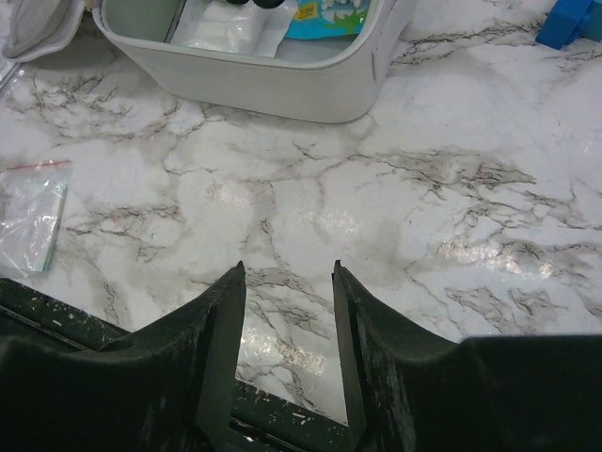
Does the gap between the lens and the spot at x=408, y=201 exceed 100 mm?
Yes.
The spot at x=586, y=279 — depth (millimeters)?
241 mm.
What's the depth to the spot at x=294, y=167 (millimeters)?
308 mm.
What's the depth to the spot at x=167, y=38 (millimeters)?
343 mm.
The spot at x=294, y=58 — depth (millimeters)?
319 mm.
